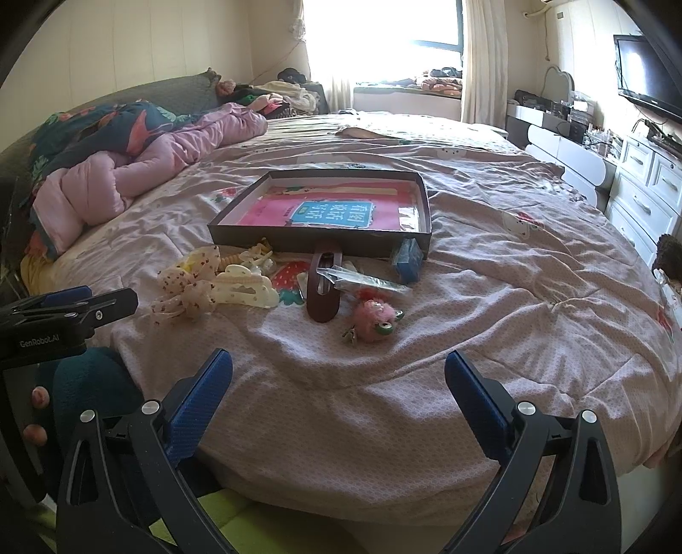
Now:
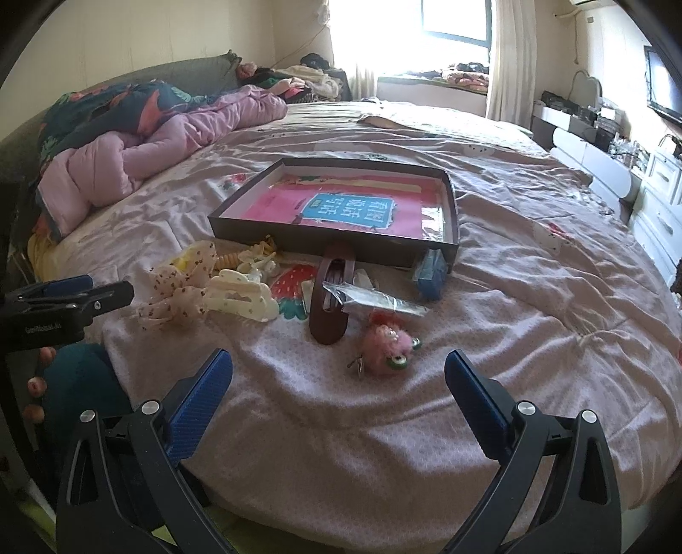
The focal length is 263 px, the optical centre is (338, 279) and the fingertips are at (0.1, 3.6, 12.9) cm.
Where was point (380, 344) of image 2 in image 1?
[369, 314]
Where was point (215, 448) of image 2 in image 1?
[228, 423]
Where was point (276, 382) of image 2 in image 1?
[282, 354]
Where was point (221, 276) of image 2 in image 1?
[227, 272]
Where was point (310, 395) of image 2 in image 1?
[313, 359]
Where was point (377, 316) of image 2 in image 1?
[364, 293]
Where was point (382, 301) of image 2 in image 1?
[367, 281]
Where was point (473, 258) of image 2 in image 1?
[446, 246]
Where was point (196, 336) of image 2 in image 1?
[205, 327]
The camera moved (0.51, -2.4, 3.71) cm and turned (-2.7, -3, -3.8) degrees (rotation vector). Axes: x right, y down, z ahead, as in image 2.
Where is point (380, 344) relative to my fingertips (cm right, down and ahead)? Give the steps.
Same point in image 1: (369, 314)
Lens distortion: small
Without the rotation = (369, 314) rotated by (2.7, 3, 3.8) degrees = (381, 304)
Disparity in y = 304 - 344 = -40 px
Pixels from centre = 304 - 279 = 25 px
Depth = (focal length * move down - pixels from centre * move ahead) / disparity = (263 * (-2.4) - 25 * 3.71) / (-40) = (-631.2 - 92.75) / (-40) = -723.95 / (-40) = 18.1 cm
Right of the camera ~ 3.0 cm
Down from the camera ~ 4.6 cm
Offset = (right, down, depth) - fingertips = (3.0, 4.6, 18.1) - (0.1, 3.6, 12.9) = (2.9, 1.0, 5.2) cm
Would closing now pinch that exact spot? no
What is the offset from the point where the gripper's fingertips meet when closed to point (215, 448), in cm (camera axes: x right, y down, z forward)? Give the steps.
Same point in image 1: (228, 423)
Lens distortion: too large to triangulate
Estimated depth ~ 14.5 cm
Right of the camera ~ -8.9 cm
Down from the camera ~ 12.2 cm
Offset = (right, down, depth) - fingertips = (-8.9, 12.2, 14.5) - (0.1, 3.6, 12.9) = (-9.0, 8.6, 1.6) cm
Would closing now pinch that exact spot? no
